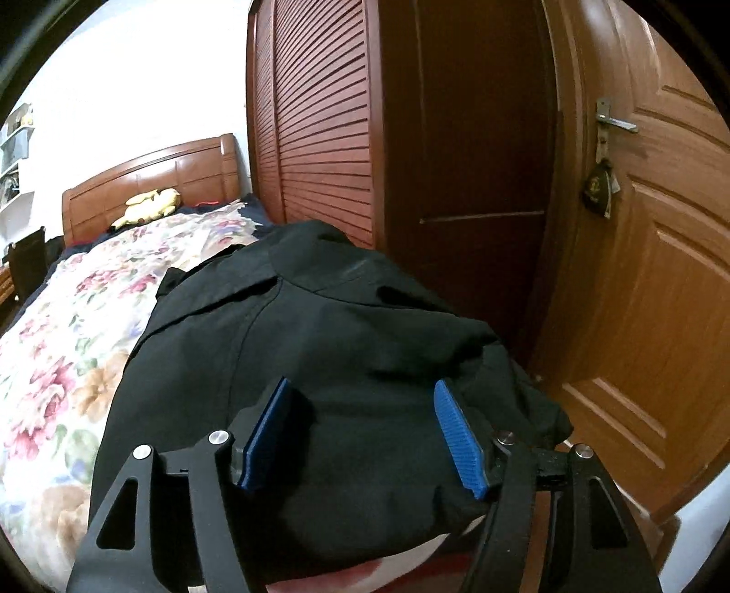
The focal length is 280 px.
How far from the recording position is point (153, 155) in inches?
54.70

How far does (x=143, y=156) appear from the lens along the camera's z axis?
53.29 inches

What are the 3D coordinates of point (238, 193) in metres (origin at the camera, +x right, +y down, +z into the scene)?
(-0.846, -0.702, 1.752)

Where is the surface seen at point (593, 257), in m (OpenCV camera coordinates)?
(0.587, -0.097, 0.544)

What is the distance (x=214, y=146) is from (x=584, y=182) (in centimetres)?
203.6

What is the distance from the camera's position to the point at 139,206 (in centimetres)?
139.6

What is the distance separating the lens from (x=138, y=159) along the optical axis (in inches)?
52.79

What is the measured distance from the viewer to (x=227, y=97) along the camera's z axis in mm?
1493

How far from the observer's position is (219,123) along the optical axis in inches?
60.76

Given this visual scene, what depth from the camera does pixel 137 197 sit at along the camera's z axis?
54.57 inches

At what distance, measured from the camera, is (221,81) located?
55.72 inches

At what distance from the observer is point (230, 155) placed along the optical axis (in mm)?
1643

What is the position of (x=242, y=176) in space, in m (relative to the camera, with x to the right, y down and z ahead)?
(-0.828, -0.829, 1.741)
